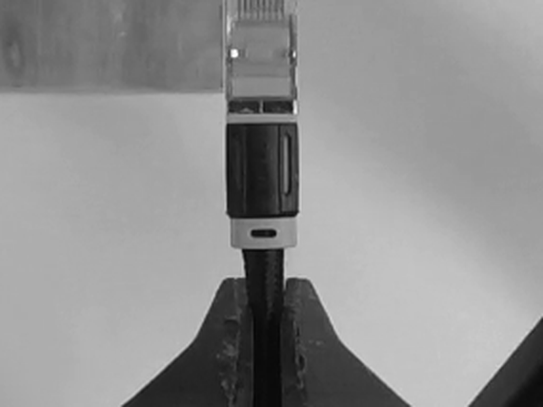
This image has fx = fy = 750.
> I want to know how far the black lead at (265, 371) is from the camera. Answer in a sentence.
The black lead at (265, 371) appears at a camera distance of 102 millimetres.
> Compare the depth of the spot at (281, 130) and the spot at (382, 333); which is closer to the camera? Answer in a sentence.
Out of the spot at (281, 130) and the spot at (382, 333), closest to the camera is the spot at (281, 130).
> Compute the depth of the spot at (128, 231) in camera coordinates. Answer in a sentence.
The spot at (128, 231) is at a depth of 395 millimetres.
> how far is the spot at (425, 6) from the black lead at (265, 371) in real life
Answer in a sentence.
In the real scene, the black lead at (265, 371) and the spot at (425, 6) are separated by 357 millimetres, point to point.
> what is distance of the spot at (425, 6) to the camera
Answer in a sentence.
The depth at the spot at (425, 6) is 421 millimetres.
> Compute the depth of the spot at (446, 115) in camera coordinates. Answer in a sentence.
Measured from the camera, the spot at (446, 115) is 421 millimetres away.
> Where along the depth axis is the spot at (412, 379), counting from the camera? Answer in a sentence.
Seen from the camera, the spot at (412, 379) lies at a depth of 413 millimetres.
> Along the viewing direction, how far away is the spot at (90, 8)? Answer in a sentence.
The spot at (90, 8) has a depth from the camera of 388 millimetres.
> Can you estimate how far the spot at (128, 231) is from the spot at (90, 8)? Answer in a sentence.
The straight-line distance between the spot at (90, 8) and the spot at (128, 231) is 118 millimetres.
